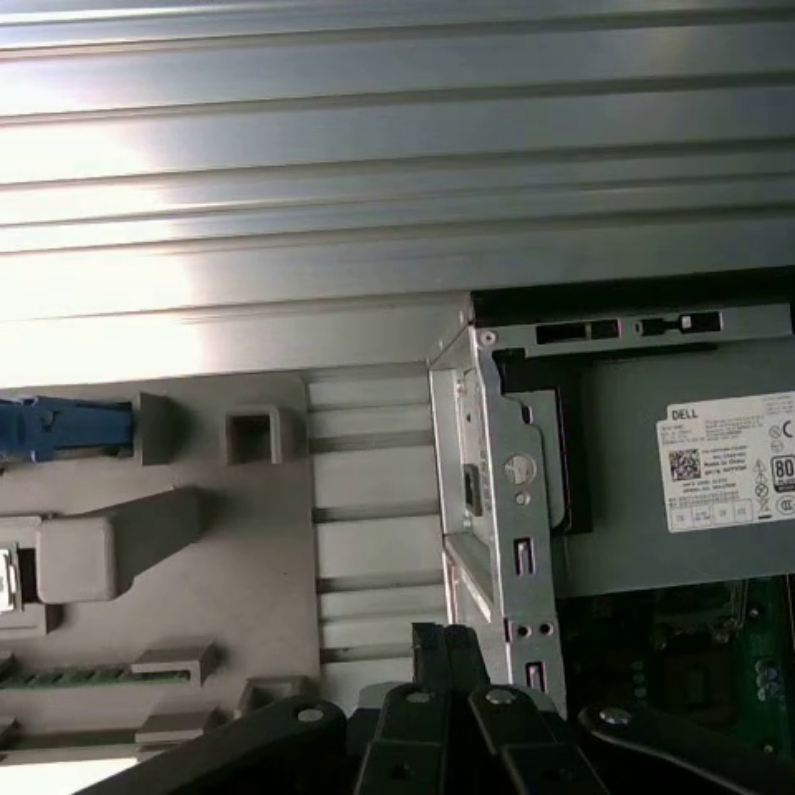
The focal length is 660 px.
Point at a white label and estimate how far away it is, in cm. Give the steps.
Position in the image: (754, 459)
Opposite edges: (765, 394), (779, 519)
Size in the image = √((779 - 765)² + (519 - 394)²) = 126 px
Real size ≈ 4.2 cm
Depth = focal length × real size / size in the image = 660 × 4.2 / 126 = 22.0 cm
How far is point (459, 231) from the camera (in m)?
0.378
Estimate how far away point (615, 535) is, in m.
0.216
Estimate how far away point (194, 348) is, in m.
0.373
